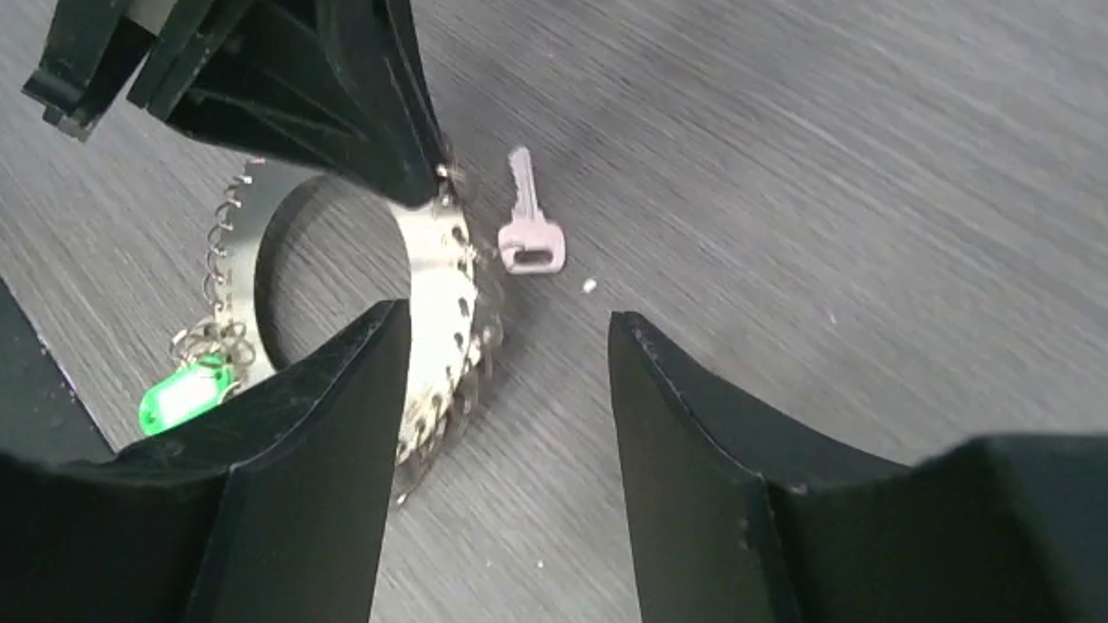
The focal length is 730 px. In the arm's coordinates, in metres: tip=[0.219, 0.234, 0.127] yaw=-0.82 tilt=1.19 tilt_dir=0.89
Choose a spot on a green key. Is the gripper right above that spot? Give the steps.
Green key: pixel (188, 394)
Spot straight below the gripper: (618, 381)
Error right in the image ≈ -0.177 m
Error up in the image ≈ -0.002 m
Image right, in the arm's axes = (cos(yaw), sin(yaw)) = (cos(-0.82), sin(-0.82)) = (0.682, -0.731)
Image up, in the arm's axes = (-sin(yaw), cos(yaw)) = (0.731, 0.682)
Move = error right * image right + error up * image up = -0.177 * (0.682, -0.731) + (-0.002) * (0.731, 0.682) = (-0.122, 0.128) m
Goal = tip + move = (0.219, 0.234) + (-0.122, 0.128) = (0.097, 0.362) m
Distance to move = sqrt((-0.122)^2 + 0.128^2) = 0.177 m
Lined up (within 0.02 m)? 0.177 >= 0.02, so no
